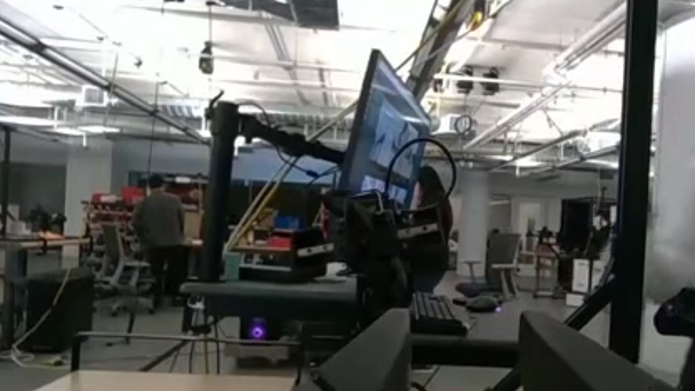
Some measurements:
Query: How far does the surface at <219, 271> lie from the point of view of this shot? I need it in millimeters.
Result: 1210 mm
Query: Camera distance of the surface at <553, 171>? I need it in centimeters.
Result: 557.4 cm
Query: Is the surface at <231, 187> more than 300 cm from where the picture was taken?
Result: no
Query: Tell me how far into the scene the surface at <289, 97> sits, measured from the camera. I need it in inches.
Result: 216.0 in
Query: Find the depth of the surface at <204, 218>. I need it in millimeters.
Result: 1205 mm
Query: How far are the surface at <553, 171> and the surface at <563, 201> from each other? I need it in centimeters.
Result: 33.8 cm
